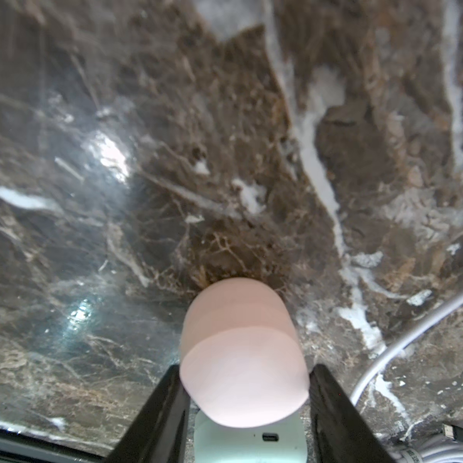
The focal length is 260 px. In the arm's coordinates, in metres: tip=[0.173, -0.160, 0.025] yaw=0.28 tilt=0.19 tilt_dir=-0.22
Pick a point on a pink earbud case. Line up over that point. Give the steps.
Pink earbud case: at (240, 353)
Going straight down, the gripper lands at: (245, 377)
Offset right in the picture ≈ -0.003 m
Offset up in the picture ≈ 0.024 m
Picture right, in the arm's axes = (cos(yaw), sin(yaw)) = (cos(0.28), sin(0.28)) = (0.961, 0.276)
Picture up, in the arm's axes = (-sin(yaw), cos(yaw)) = (-0.276, 0.961)
Move = offset right × picture right + offset up × picture up = -0.003 × (0.961, 0.276) + 0.024 × (-0.276, 0.961) = (-0.010, 0.022) m
New position = tip + move = (0.173, -0.160) + (-0.010, 0.022) = (0.163, -0.138) m
Length of the move = √((-0.010)² + 0.022²) = 0.024 m
Lined up before moving (within 0.02 m)? 0.024 ≥ 0.02, so no
